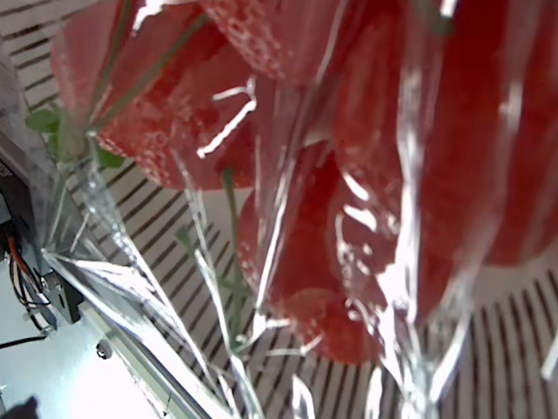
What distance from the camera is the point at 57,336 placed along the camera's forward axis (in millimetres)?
493

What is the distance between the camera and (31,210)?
0.392m

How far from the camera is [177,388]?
1.045ft

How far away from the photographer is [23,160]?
37.9 cm

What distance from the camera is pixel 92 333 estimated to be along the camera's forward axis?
0.405 m
